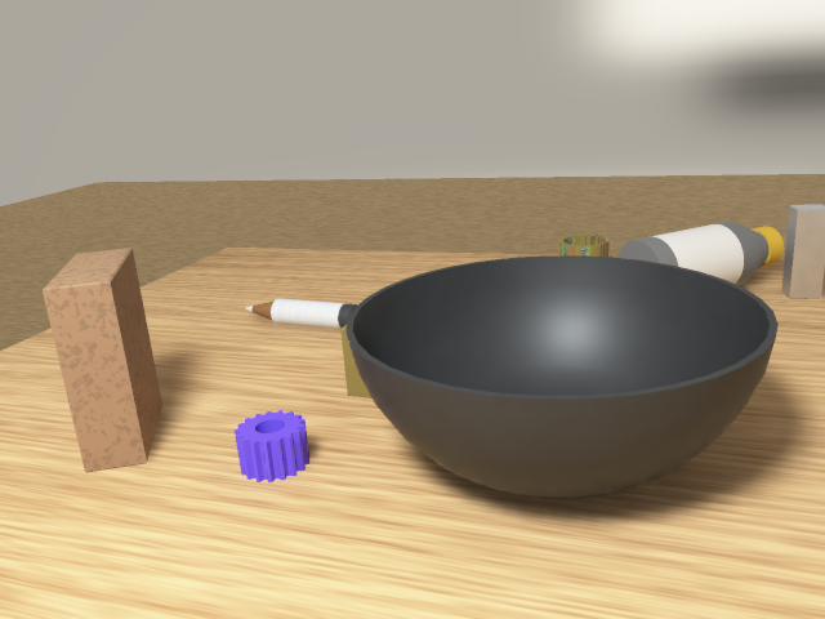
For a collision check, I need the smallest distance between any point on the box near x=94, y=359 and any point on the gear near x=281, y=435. 4.9 cm
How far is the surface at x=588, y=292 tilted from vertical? 20 deg
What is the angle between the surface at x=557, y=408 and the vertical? 10 deg
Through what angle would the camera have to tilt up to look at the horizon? 19 deg
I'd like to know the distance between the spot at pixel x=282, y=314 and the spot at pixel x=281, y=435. 20.7 cm
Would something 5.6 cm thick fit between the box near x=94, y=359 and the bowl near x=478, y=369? Yes
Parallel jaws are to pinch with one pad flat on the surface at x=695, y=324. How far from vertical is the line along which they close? 70 deg
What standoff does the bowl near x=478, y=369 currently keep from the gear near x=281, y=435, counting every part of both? 3.9 cm
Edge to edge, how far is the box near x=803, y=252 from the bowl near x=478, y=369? 18.4 cm
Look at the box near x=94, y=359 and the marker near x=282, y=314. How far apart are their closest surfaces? 13.1 cm
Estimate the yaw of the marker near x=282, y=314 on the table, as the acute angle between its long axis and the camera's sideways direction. 24 deg
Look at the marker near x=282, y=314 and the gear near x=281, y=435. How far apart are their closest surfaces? 15.7 cm
